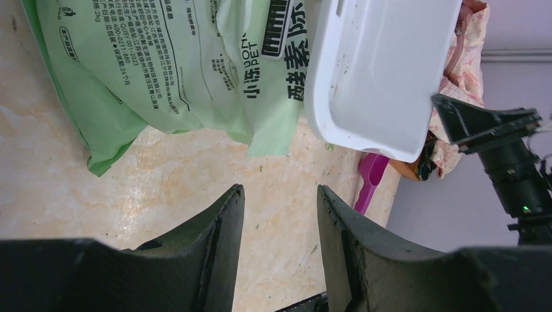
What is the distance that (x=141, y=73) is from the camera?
183 mm

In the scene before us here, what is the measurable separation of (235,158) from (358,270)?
0.985ft

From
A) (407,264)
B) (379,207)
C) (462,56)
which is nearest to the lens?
(407,264)

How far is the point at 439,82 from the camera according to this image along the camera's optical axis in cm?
42.7

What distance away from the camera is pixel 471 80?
66.5cm

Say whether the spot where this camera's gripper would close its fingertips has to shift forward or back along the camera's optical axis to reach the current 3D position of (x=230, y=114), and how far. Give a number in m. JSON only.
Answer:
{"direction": "forward", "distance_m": 0.082}

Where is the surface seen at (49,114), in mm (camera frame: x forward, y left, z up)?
(212, 176, 32)

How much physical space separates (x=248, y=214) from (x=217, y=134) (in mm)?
131

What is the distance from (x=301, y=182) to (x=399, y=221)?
593 millimetres

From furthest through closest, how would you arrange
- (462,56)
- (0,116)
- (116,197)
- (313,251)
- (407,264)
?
(462,56), (313,251), (116,197), (0,116), (407,264)

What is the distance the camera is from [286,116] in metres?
0.213

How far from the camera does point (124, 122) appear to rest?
0.207m

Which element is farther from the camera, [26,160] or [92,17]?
[26,160]

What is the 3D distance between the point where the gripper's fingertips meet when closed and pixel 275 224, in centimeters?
31.4

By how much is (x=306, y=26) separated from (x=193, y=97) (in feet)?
0.340

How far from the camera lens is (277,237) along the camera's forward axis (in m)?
0.464

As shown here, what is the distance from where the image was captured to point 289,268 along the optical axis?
51.3 centimetres

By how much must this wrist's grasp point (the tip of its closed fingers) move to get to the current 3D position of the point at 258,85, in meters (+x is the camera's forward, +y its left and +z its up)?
(0.064, 0.017, 0.073)

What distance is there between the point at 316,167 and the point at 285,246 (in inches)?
5.82

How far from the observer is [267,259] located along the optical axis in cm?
45.7

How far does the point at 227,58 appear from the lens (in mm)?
234

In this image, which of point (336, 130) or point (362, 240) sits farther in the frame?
point (336, 130)

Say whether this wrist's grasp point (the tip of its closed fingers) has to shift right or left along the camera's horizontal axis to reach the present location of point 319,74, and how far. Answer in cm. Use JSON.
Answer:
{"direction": "right", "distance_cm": 2.8}

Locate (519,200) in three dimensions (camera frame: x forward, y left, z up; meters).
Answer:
(0.385, -0.332, -0.062)

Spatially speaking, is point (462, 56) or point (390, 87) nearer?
point (390, 87)

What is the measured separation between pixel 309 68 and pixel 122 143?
15.5 cm

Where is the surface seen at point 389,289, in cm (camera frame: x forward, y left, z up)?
(5.4, -2.1, -2.6)
